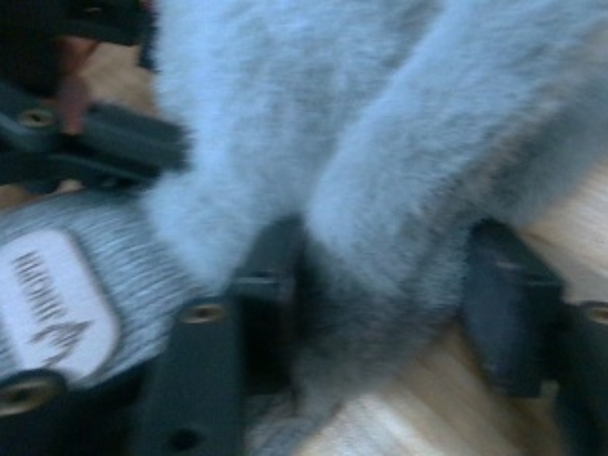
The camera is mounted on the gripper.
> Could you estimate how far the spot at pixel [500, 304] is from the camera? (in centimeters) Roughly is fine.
7 cm.
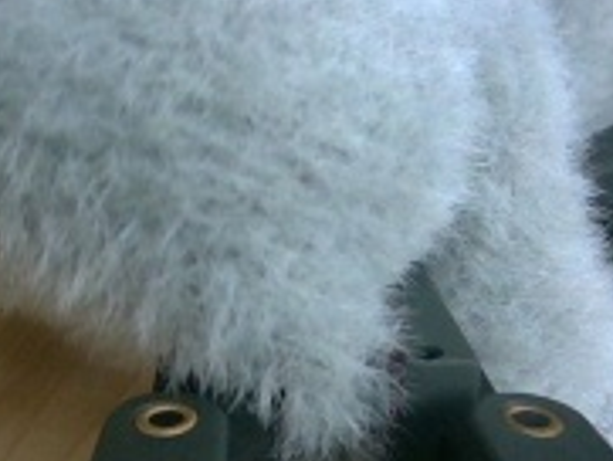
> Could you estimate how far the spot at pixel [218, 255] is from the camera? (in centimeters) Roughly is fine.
8 cm.
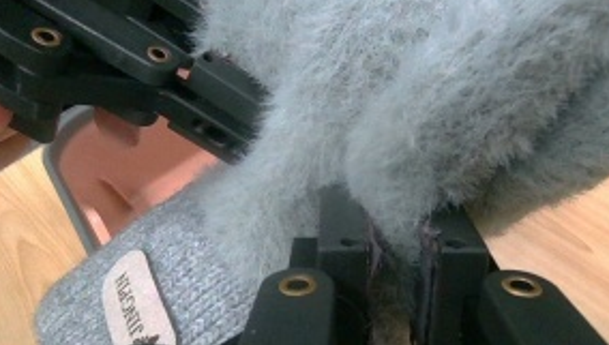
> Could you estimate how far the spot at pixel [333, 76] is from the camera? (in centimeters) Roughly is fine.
11 cm.
